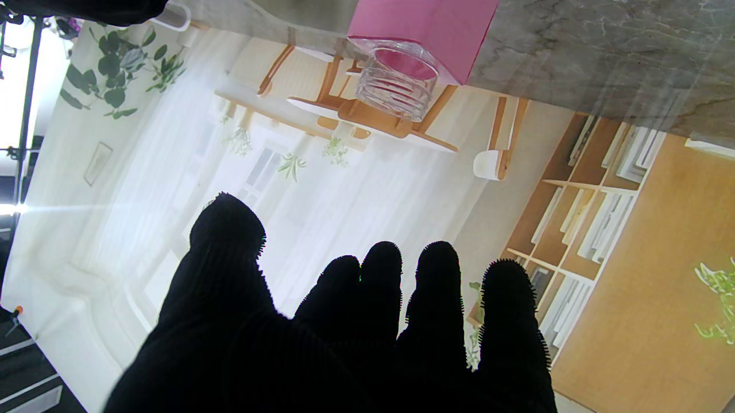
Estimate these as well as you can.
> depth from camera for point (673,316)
Approximately 0.350 m.
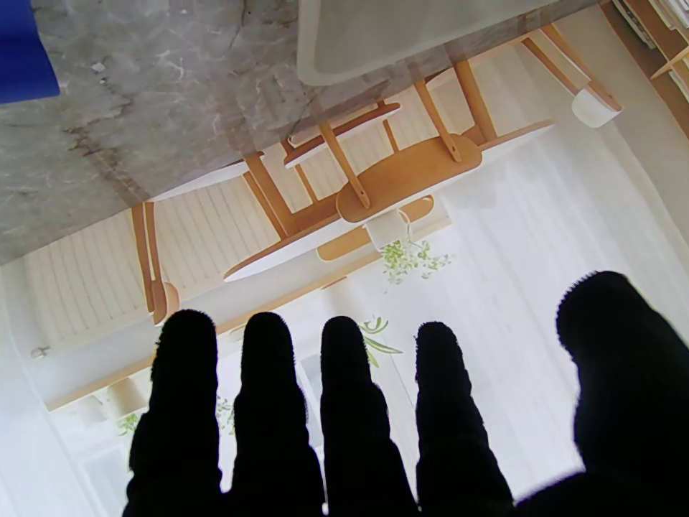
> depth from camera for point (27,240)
Approximately 0.425 m.
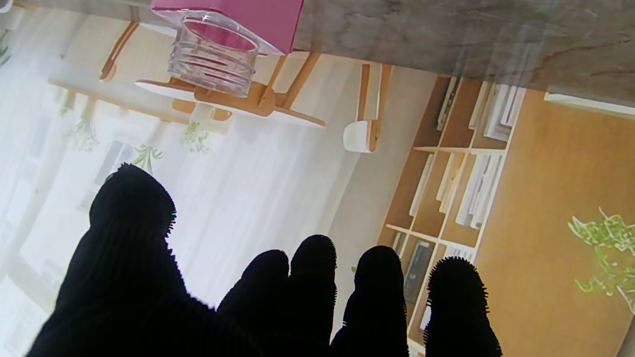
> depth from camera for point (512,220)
Approximately 0.429 m.
